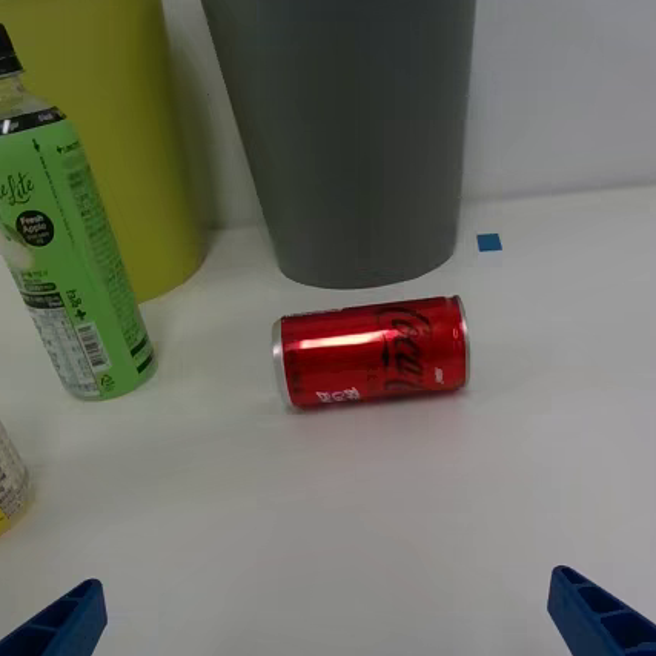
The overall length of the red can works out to 10.0 cm.
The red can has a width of 5.5 cm.
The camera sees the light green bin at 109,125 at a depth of 42.3 cm.
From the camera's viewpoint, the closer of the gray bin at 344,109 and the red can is the red can.
